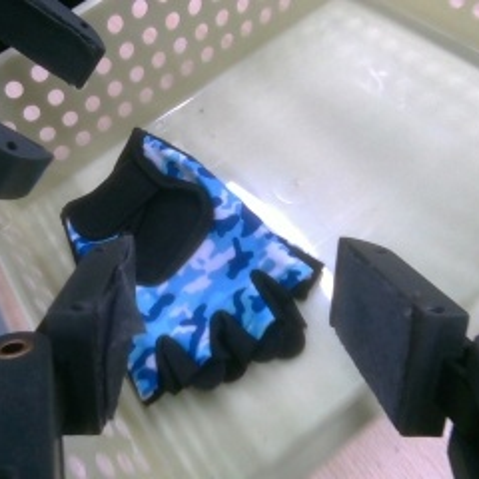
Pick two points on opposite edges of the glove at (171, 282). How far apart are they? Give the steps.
Real size ≈ 11.8 cm
Edges: (74, 202), (267, 360)
Size in the image = sqrt((267 - 74)^2 + (360 - 202)^2) = 249 px
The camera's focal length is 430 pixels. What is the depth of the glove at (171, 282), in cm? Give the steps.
Distance = focal length * real size / size in the image = 430 * 11.8 / 249 = 20.4 cm
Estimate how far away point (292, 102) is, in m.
0.252
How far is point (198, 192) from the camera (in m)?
0.198
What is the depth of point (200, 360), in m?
0.176
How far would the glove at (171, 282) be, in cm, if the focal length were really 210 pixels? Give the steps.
Distance = focal length * real size / size in the image = 210 * 11.8 / 249 = 10.0 cm
